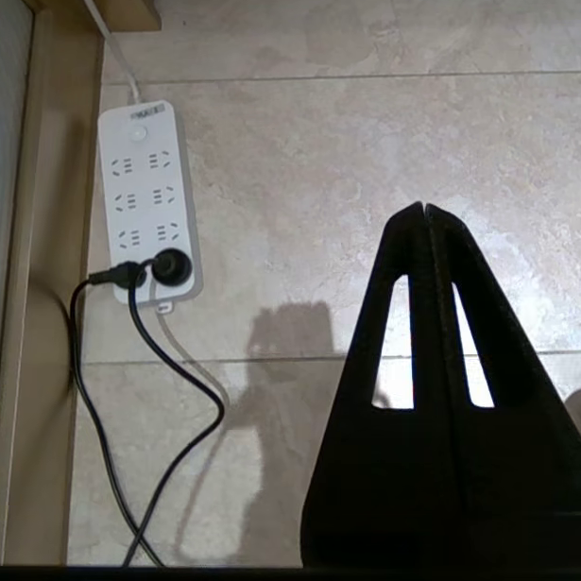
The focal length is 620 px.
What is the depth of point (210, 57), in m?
0.74
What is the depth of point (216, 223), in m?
0.70
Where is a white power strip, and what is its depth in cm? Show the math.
Location: (146, 178)
Edge pixels: (137, 104), (160, 301)
Apparent size = sqrt((160 - 137)**2 + (301 - 104)**2) = 198 px
Real size ~ 22.6 cm
Distance from the camera = focal length * real size / apparent size = 620 * 22.6 / 198 = 70.8 cm
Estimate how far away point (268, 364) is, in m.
0.67
